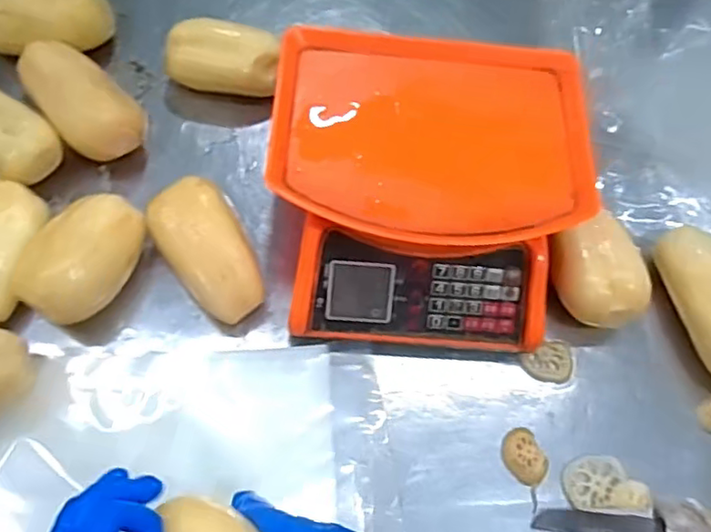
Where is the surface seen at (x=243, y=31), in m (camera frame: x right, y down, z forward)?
(-0.119, -0.250, 0.650)

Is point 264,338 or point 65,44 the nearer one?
point 264,338

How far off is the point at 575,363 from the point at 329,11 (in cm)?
55.9

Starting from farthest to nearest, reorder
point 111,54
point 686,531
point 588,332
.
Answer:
point 111,54
point 588,332
point 686,531

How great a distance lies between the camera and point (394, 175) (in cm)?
54.6

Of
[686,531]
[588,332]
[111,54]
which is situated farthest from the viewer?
[111,54]

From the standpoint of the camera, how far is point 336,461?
527 mm

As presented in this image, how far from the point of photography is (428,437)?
0.55 meters

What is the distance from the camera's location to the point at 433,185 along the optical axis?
54.7 cm

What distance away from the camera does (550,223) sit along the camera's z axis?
52.1 cm

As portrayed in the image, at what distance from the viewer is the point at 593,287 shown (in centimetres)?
56.5

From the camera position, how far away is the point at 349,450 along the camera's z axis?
53.3cm

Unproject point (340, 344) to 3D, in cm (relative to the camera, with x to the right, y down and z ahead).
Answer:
(-1.4, 7.4, 57.2)

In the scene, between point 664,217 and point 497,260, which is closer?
point 497,260

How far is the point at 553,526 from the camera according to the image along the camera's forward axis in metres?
0.53

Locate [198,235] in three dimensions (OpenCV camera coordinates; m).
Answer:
(-0.139, -0.027, 0.539)

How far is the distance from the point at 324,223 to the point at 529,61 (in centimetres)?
26.3

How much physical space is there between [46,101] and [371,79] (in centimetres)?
32.9

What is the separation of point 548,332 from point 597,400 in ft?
0.26

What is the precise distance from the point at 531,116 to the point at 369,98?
153mm

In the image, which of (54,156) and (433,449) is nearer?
(433,449)

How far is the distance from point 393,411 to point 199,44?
16.86 inches

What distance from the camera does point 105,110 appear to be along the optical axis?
61.9cm
